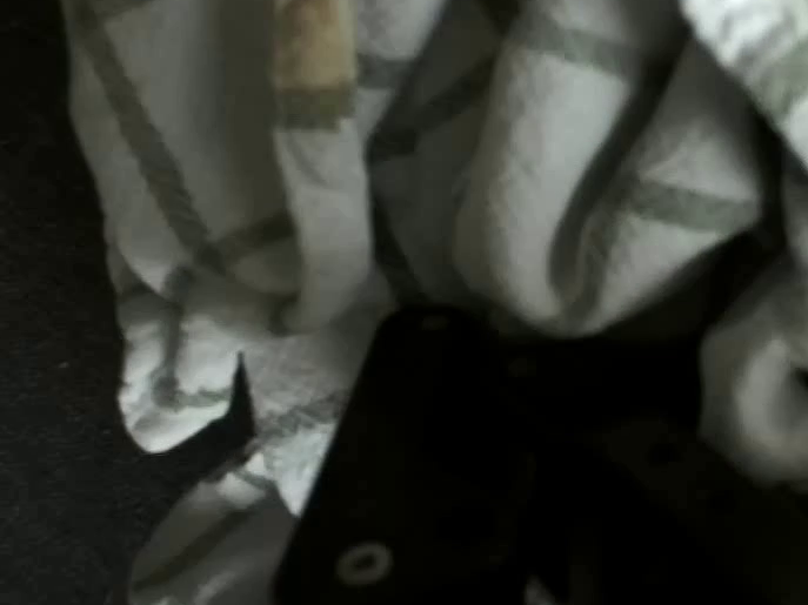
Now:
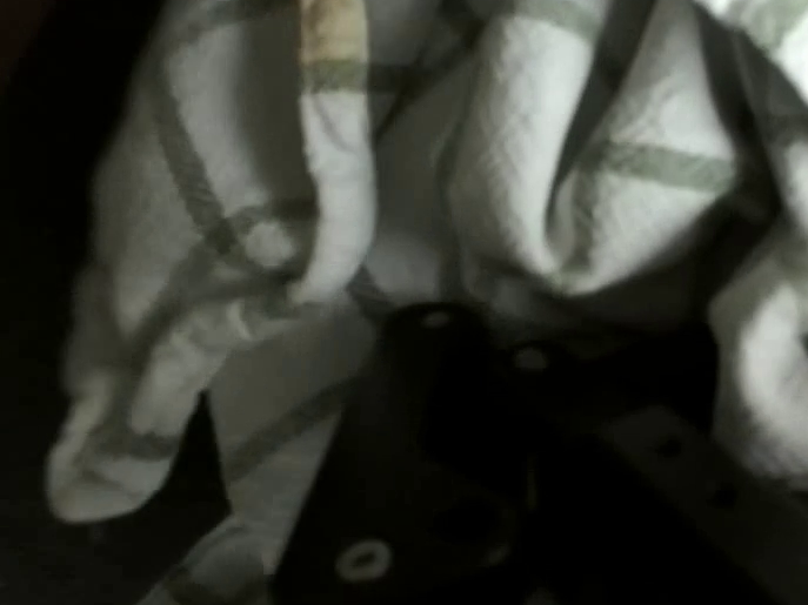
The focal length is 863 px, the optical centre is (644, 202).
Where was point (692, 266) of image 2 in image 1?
moved
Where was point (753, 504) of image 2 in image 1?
on the gripper
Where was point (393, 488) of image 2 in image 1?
on the gripper
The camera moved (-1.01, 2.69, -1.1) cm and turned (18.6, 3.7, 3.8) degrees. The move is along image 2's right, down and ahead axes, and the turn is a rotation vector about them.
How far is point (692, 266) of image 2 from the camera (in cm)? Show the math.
Match in image 1: it moved, so can't triangulate
Depth ≈ 11.9 cm
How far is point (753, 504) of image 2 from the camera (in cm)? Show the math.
Match in image 1: it moves with the camera, so can't triangulate
Depth ≈ 8.2 cm
